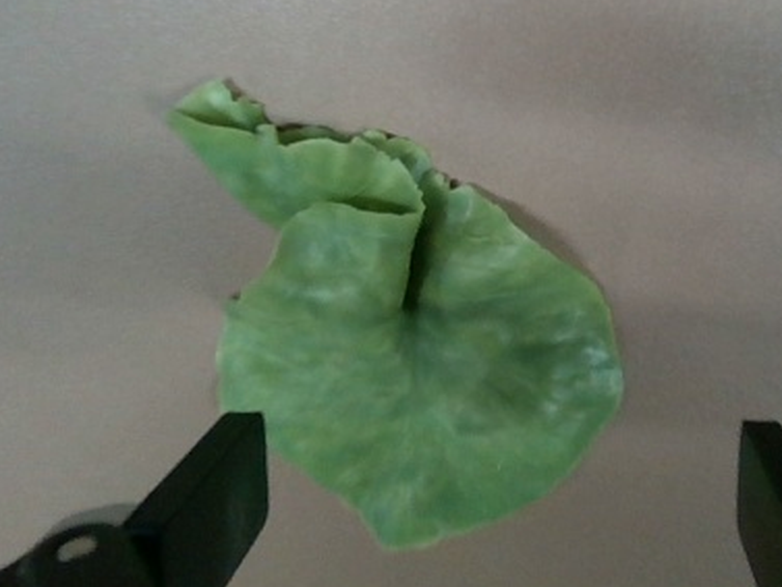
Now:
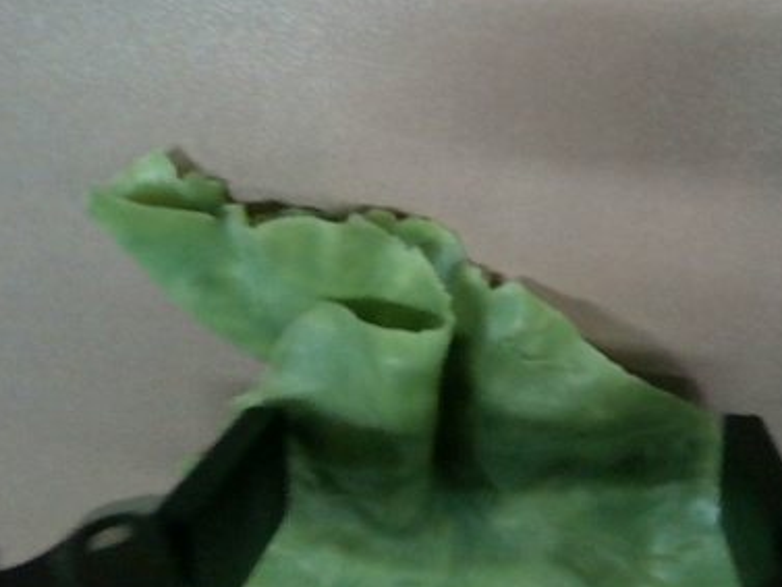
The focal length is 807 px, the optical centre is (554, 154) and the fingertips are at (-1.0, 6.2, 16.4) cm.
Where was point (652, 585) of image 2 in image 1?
[551, 401]
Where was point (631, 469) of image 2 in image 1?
[541, 319]
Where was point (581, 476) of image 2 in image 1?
[506, 320]
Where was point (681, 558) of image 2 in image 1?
[572, 385]
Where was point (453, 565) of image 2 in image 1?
[412, 382]
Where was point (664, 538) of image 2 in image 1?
[562, 370]
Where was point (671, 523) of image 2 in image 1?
[567, 361]
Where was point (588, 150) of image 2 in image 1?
[524, 97]
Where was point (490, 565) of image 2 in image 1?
[438, 383]
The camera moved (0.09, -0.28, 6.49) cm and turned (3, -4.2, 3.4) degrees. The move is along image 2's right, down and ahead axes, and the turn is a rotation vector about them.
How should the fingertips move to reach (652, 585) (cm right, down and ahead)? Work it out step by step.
In image 1: (551, 401)
Lens distortion: small
Corrected for the turn = (551, 401) rotated by (-3, 4.2, -3.4) degrees = (627, 447)
Parallax in y = 447 − 585 = -138 px
Pixels from centre = 447 − 154 = 293 px
Depth = (focal length × move down − pixels from centre × move ahead) / parallax = (807 × (-0.28) − 293 × 6.49) / (-138) = (-225.96 − 1901.57) / (-138) = -2127.53 / (-138) = 15.4 cm
Right of the camera = (x − centre x) × depth / focal length = (652 − 554) × 15.4 / 807 = 1.9 cm
Down from the camera = (y − centre y) × depth / focal length = (585 − 154) × 15.4 / 807 = 8.2 cm
Offset = (right, down, depth) − fingertips = (1.9, 8.2, 15.4) − (-1.0, 6.2, 16.4) = (2.9, 2.0, -1.0) cm
Would the fingertips close on that exact spot? no
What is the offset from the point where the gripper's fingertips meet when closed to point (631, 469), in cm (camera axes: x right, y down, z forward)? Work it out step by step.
In image 1: (541, 319)
Lens distortion: small
Corrected for the turn = (541, 319) rotated by (-3, 4.2, -3.4) degrees = (612, 363)
Parallax in y = 363 − 469 = -106 px
Pixels from centre = 363 − 154 = 209 px
Depth = (focal length × move down − pixels from centre × move ahead) / parallax = (807 × (-0.28) − 209 × 6.49) / (-106) = (-225.96 − 1356.41) / (-106) = -1582.37 / (-106) = 14.9 cm
Right of the camera = (x − centre x) × depth / focal length = (631 − 554) × 14.9 / 807 = 1.4 cm
Down from the camera = (y − centre y) × depth / focal length = (469 − 154) × 14.9 / 807 = 5.8 cm
Offset = (right, down, depth) − fingertips = (1.4, 5.8, 14.9) − (-1.0, 6.2, 16.4) = (2.4, -0.4, -1.5) cm
Would the fingertips close on that exact spot? maybe
